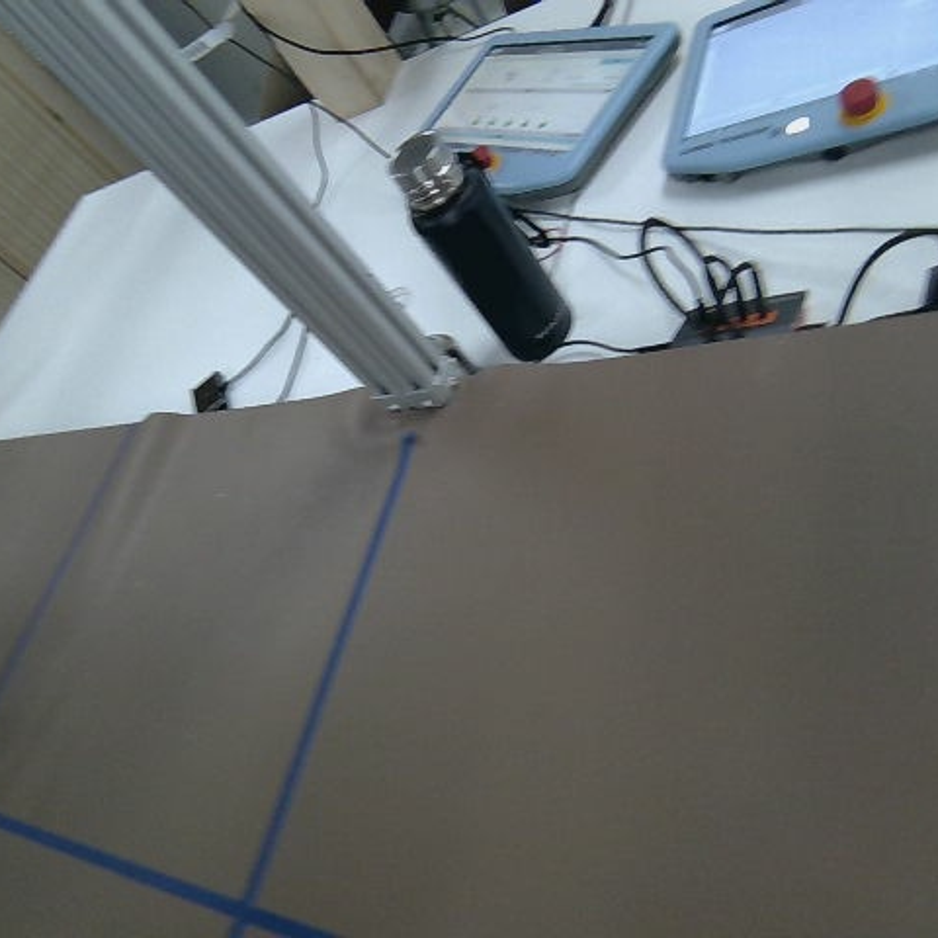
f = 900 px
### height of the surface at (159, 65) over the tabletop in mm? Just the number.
312

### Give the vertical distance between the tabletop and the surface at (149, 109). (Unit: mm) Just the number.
299

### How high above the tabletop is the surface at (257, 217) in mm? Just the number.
209

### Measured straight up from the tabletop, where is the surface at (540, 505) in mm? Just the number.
0

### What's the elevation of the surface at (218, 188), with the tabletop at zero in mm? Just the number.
239

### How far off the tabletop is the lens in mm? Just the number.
459

